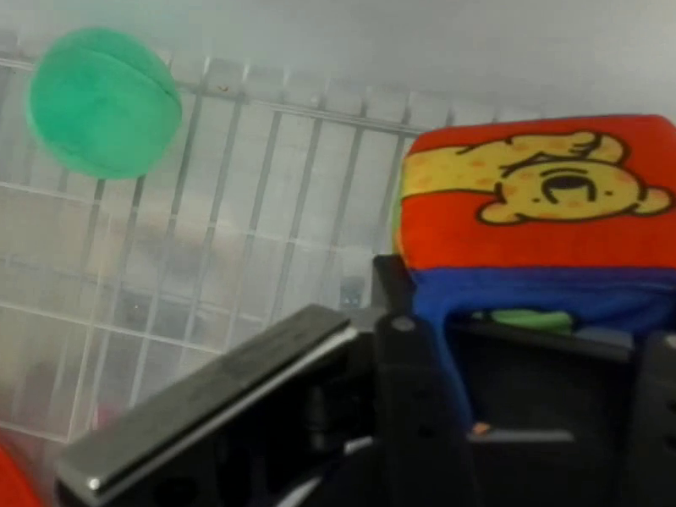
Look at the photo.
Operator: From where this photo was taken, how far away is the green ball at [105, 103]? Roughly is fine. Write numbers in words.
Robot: two hundred forty-three millimetres
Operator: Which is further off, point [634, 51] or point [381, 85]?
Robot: point [381, 85]
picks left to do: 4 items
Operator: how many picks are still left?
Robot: There are 4 items left to pick.
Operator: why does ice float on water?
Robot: Ice floats because it's less dense than liquid water.
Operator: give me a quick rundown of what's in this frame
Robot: A black gripper is next to a soft block with a cartoon bear on it, with a green ball on a clear ribbed plastic surface.
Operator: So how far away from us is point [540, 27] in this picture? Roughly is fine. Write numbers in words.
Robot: two hundred nine millimetres
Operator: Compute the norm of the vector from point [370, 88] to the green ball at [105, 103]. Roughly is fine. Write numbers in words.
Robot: one hundred twenty millimetres
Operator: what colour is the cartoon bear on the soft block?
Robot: Yellow
